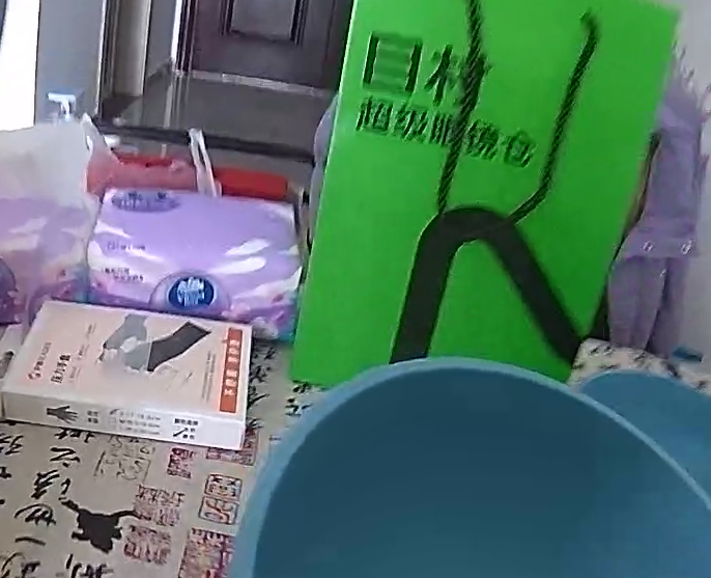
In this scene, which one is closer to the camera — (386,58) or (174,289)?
(386,58)

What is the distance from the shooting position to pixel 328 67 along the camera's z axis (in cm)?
456.3

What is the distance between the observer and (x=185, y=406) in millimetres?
395

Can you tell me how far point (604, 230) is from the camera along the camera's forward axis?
43.0cm

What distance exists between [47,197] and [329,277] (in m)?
0.186

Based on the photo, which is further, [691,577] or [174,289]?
[174,289]

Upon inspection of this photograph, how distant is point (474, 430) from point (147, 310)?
32.7 centimetres

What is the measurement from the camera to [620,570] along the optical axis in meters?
0.197

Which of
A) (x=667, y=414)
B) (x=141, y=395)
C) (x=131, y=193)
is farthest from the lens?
(x=131, y=193)

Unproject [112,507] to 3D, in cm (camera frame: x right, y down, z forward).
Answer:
(-11.5, 10.3, 34.4)

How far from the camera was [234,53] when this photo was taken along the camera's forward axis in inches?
178.34

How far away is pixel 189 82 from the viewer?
4.280 metres

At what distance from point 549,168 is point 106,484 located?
0.286 meters

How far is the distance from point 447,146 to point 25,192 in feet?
0.845

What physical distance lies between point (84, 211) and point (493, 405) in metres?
0.364

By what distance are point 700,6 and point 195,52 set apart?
10.378 feet

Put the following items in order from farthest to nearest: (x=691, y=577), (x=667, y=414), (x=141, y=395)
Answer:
(x=667, y=414), (x=141, y=395), (x=691, y=577)

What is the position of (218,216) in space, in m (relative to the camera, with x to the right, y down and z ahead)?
(-0.090, -0.049, 0.512)

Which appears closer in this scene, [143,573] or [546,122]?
[143,573]

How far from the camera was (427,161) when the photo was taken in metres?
0.420

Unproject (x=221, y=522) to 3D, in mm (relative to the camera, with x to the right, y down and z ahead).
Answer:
(-63, 111, 353)

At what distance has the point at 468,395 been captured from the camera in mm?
189

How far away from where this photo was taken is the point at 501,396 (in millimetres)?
192
